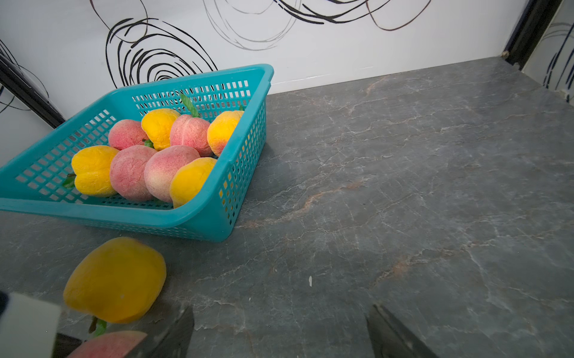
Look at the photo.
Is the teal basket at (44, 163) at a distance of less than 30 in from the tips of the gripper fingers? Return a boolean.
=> True
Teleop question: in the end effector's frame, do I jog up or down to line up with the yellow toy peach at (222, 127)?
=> Up
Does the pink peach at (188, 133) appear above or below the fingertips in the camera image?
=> Above
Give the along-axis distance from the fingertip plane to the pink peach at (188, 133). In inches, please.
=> 9.5 in
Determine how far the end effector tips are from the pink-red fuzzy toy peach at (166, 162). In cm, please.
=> 23.3 cm
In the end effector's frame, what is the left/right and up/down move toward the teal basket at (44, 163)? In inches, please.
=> Left: 14.5 in, then down: 1.2 in
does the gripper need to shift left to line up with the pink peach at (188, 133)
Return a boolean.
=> True
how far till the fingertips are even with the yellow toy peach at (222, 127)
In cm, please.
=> 22.4 cm
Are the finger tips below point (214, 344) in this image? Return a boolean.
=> False
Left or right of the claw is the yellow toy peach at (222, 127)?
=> Left
